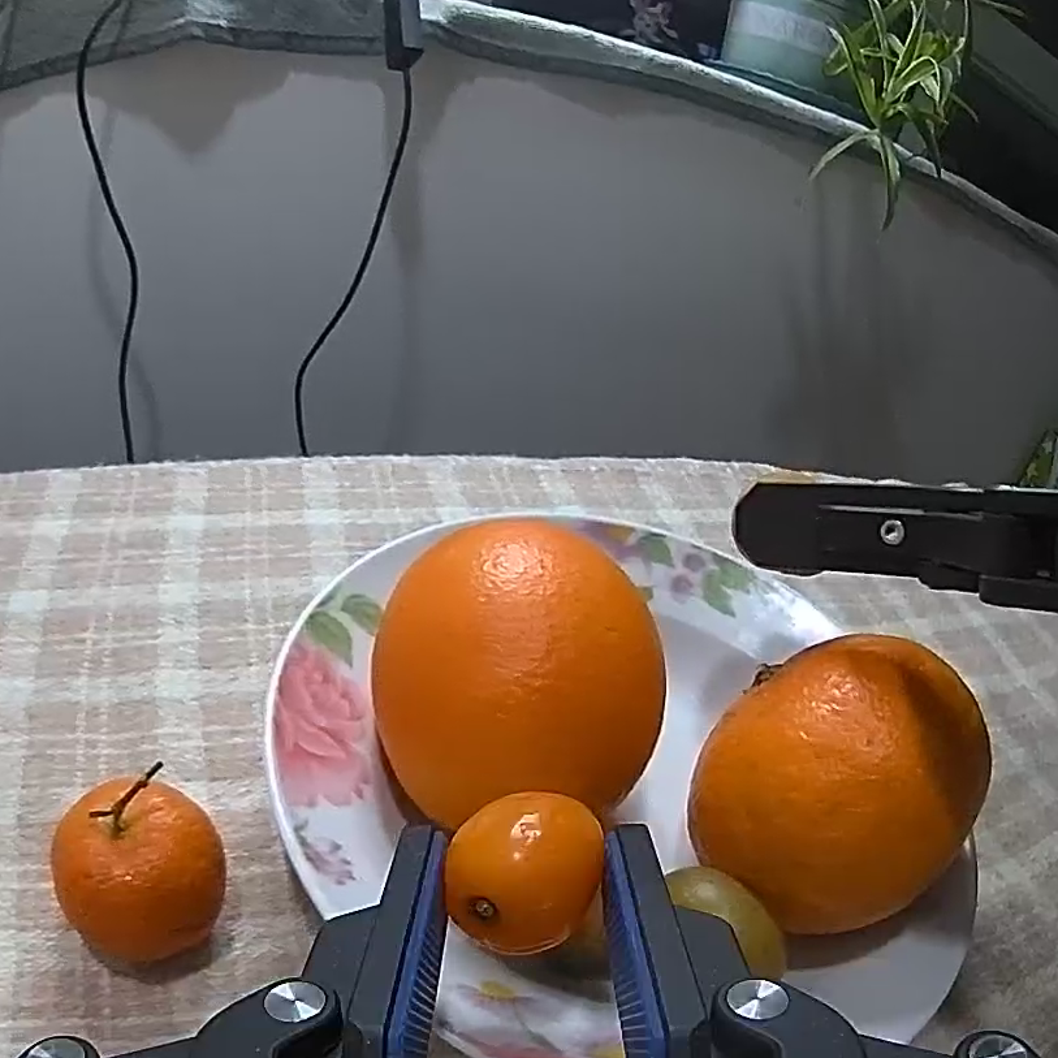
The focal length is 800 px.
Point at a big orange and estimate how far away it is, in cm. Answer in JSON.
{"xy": [515, 674], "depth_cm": 15.1}
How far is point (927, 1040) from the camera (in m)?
0.167
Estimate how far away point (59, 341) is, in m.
0.385
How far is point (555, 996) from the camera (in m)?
0.146
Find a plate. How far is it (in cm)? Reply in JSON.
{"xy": [538, 1027], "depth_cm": 13.2}
